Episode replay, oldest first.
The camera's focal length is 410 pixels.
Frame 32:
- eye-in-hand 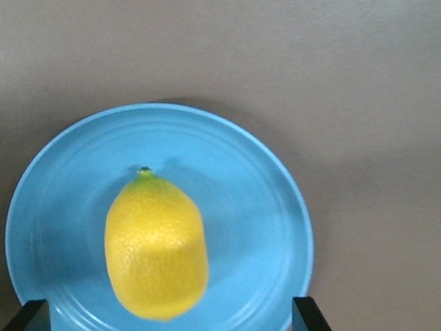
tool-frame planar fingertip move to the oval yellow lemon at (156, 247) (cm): 1.1 to the left, 0.3 up
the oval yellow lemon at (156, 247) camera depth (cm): 22.1
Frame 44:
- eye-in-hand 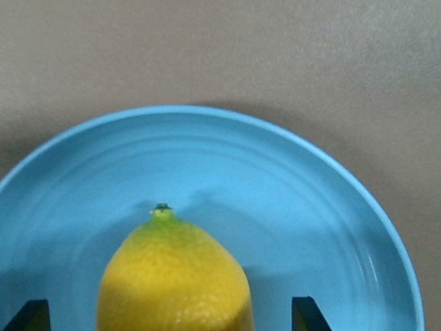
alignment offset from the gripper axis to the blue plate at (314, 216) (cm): 5.9 to the right, 3.2 up
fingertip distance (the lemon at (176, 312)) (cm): 3.2
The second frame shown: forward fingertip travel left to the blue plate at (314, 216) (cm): 1.2
